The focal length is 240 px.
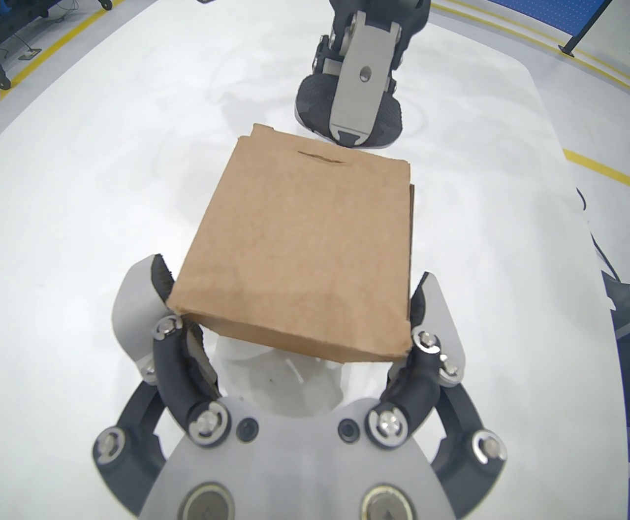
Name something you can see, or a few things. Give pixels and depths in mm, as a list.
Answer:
- carton [300, 246]: 90 mm

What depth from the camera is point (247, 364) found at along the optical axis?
0.460ft

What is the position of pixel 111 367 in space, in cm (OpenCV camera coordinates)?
(-10.9, 5.9, 13.0)

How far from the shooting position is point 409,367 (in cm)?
7.7

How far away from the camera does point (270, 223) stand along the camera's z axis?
0.305ft

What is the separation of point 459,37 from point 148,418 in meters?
0.613

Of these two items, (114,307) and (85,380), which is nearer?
(114,307)

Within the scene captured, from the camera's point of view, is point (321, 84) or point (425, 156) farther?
point (425, 156)

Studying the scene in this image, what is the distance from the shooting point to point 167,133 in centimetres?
20.2

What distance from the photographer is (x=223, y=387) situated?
13.4cm

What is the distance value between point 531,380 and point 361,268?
7.06 inches

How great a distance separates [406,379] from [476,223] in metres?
0.198

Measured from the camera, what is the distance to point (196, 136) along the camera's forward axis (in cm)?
20.5

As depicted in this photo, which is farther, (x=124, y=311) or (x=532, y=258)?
(x=532, y=258)

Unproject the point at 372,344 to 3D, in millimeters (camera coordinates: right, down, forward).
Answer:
(24, 27, 77)

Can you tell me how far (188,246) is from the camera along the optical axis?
0.164m

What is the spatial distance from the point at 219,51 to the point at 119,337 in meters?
0.327

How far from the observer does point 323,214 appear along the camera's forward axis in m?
0.097
